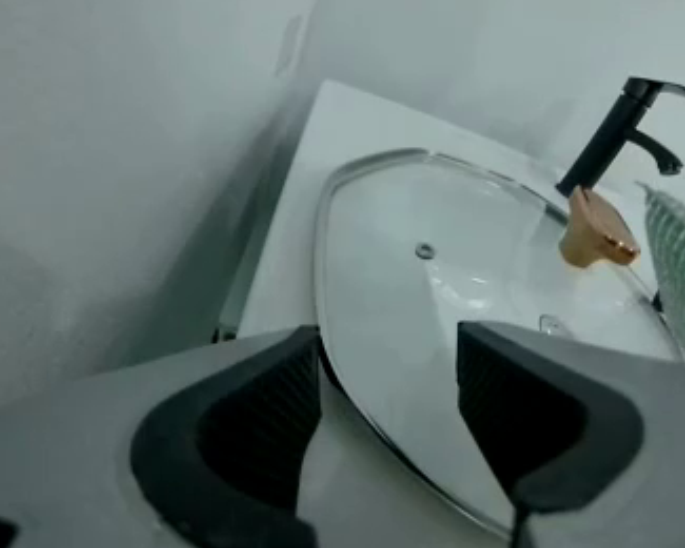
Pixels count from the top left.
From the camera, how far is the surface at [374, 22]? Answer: Somewhere near 11.4 inches.
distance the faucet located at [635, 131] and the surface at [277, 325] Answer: Best guess: 16.9 inches.
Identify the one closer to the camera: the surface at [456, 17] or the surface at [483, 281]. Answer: The surface at [483, 281] is nearer the lens.
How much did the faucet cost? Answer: Can't tell from the photo.
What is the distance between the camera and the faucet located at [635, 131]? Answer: Estimated at 10.1 inches.
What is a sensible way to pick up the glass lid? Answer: Grip its knob and lift gently.
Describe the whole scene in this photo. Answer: A clear glass lid with a metal rim and a tan, shiny knob rests over a white sink or countertop beside a pale wall. A black faucet stands near the upper right, and part of a green textured item shows at the right edge. Two dark gripper fingers reach in from the bottom.
